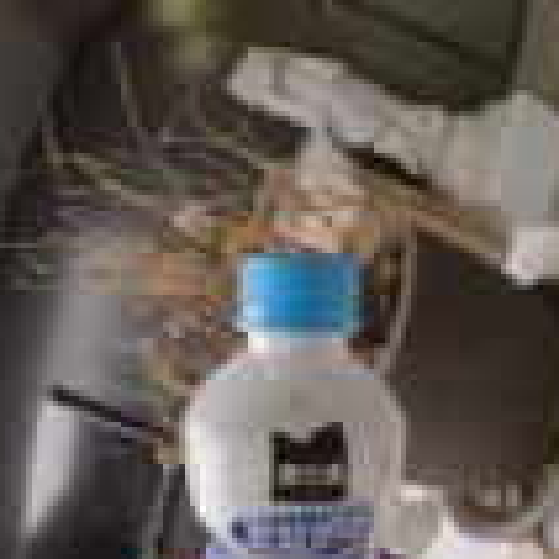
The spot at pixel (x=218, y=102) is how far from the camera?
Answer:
The camera's distance to the spot at pixel (x=218, y=102) comes out to 2.52 meters.
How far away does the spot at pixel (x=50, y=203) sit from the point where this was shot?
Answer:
Measured from the camera, the spot at pixel (x=50, y=203) is 2.49 meters away.
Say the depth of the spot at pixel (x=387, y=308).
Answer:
The scene depth at the spot at pixel (x=387, y=308) is 0.37 meters.
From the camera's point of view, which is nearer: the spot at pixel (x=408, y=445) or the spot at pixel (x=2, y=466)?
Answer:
Checking the spot at pixel (x=408, y=445) against the spot at pixel (x=2, y=466), the one with less depth is the spot at pixel (x=408, y=445).
